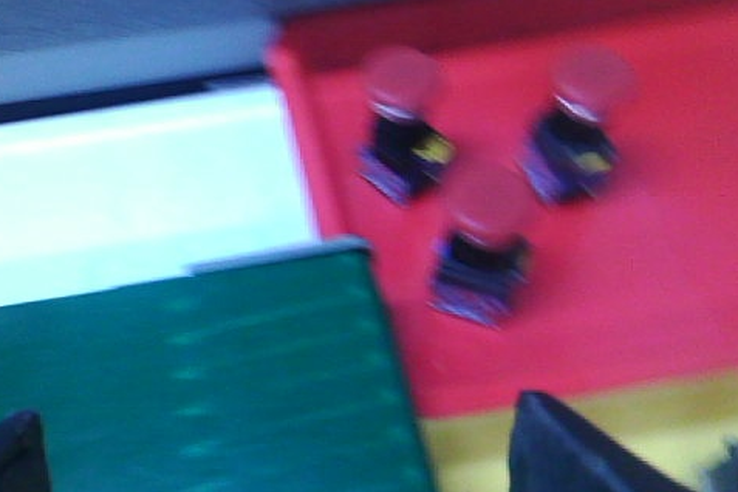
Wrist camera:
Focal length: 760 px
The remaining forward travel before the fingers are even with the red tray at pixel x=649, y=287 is 10 in.
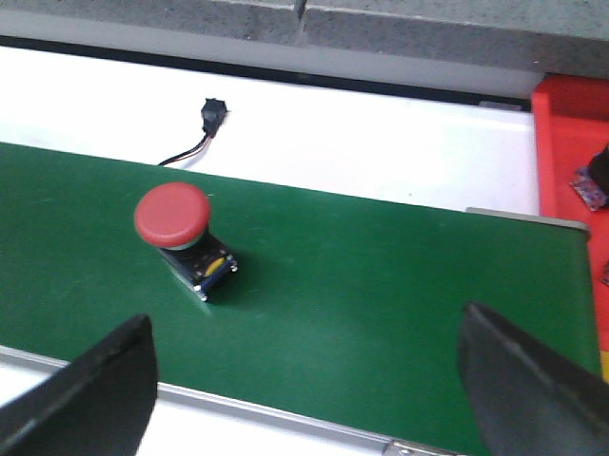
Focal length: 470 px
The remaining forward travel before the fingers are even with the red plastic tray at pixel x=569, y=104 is 13 in.
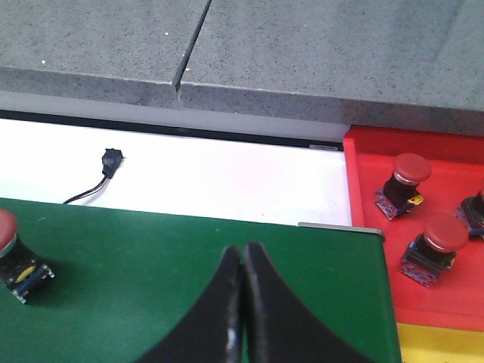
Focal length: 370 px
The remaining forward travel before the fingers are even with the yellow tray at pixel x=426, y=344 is 6 in.
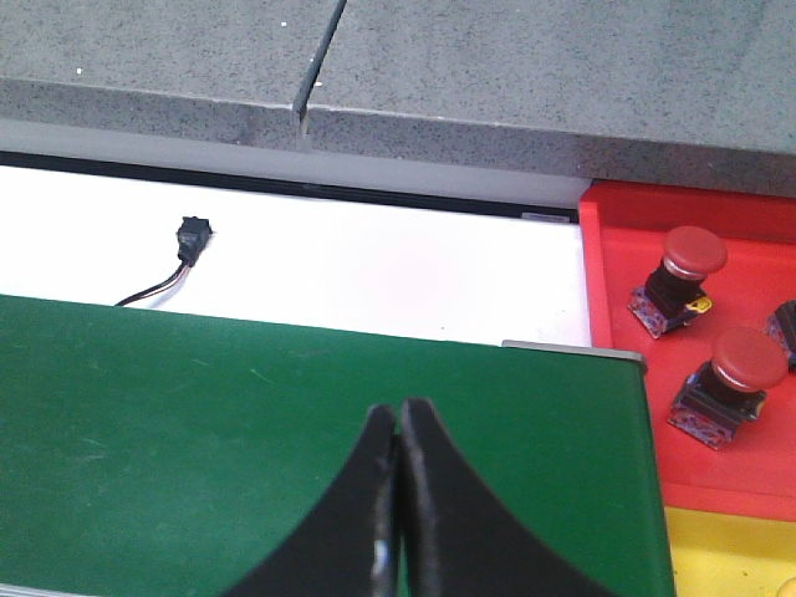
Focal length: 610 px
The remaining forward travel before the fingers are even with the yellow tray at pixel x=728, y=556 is 7 in.
